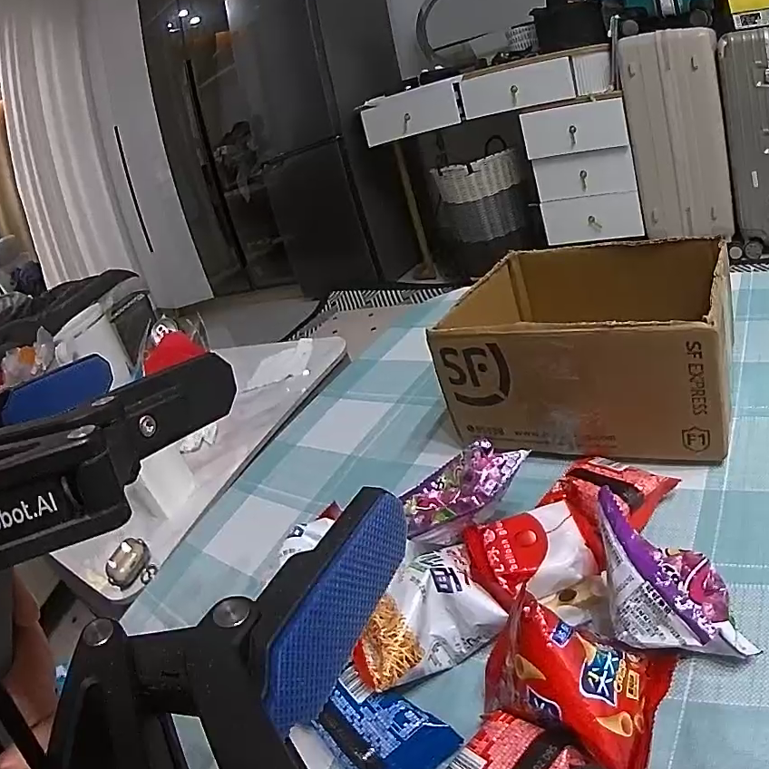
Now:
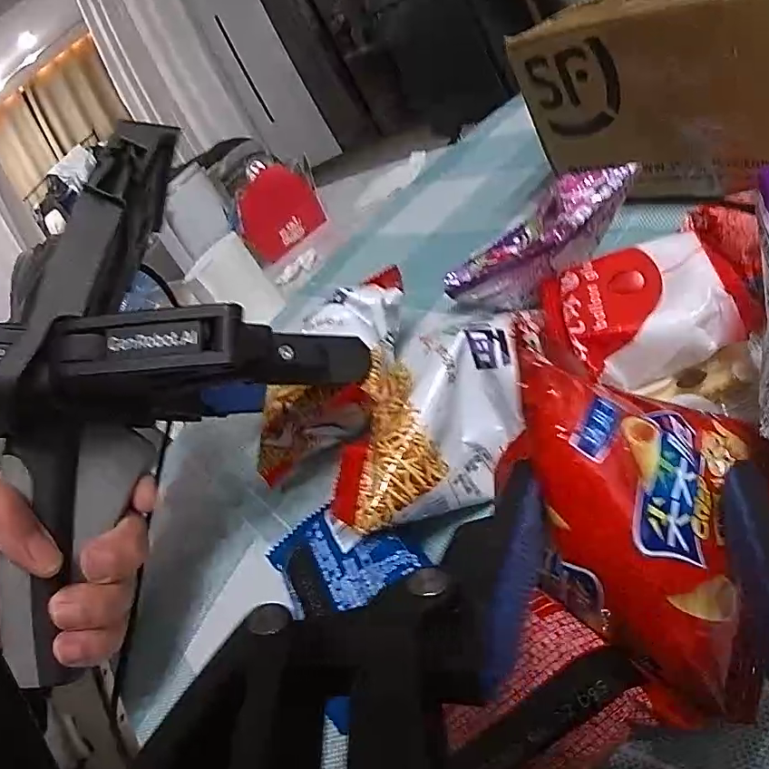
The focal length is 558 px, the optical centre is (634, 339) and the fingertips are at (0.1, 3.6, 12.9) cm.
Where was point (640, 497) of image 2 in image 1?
[584, 667]
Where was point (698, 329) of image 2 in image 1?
[571, 568]
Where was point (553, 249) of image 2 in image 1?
[475, 511]
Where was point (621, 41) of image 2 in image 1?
[512, 348]
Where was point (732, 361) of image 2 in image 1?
[591, 585]
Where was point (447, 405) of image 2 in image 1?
[422, 615]
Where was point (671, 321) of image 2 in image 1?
[555, 564]
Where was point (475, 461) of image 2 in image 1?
[437, 646]
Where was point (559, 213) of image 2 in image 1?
[474, 483]
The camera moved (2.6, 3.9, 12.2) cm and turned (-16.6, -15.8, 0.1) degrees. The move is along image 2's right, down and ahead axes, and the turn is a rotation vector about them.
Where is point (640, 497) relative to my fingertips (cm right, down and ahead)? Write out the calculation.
Same point in image 1: (584, 667)
Lens distortion: too large to triangulate
Estimated depth: about 10.9 cm
Right of the camera = (x - centre x) * depth / focal length = (640 - 634) * 10.9 / 558 = 0.1 cm
Down from the camera = (y - centre y) * depth / focal length = (497 - 339) * 10.9 / 558 = 3.1 cm
Offset = (right, down, depth) - fingertips = (0.1, 3.1, 10.9) - (0.1, 3.6, 12.9) = (0.0, -0.5, -2.0) cm
Between the fingers? yes
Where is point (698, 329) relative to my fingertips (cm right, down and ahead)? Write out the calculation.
Same point in image 1: (571, 568)
Lens distortion: too large to triangulate
Estimated depth: about 17.1 cm
Right of the camera = (x - centre x) * depth / focal length = (698 - 634) * 17.1 / 558 = 2.0 cm
Down from the camera = (y - centre y) * depth / focal length = (329 - 339) * 17.1 / 558 = -0.3 cm
Offset = (right, down, depth) - fingertips = (2.0, -0.3, 17.1) - (0.1, 3.6, 12.9) = (1.9, -3.9, 4.2) cm
Between the fingers? no
